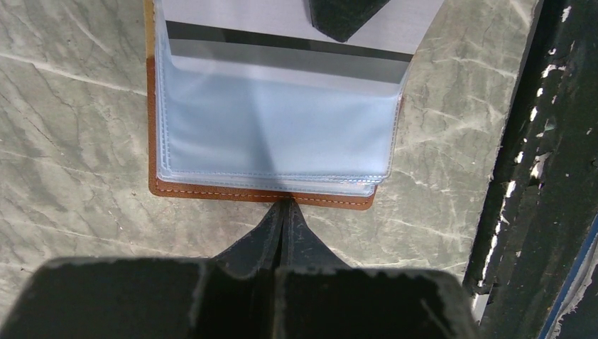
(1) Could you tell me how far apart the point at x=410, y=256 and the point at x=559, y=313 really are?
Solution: 5.1 in.
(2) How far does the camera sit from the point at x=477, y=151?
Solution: 5.9 in.
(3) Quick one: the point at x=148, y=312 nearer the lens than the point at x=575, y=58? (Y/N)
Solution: Y.
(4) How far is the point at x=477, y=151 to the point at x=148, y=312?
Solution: 6.3 in.
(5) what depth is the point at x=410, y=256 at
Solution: 7.0 in.
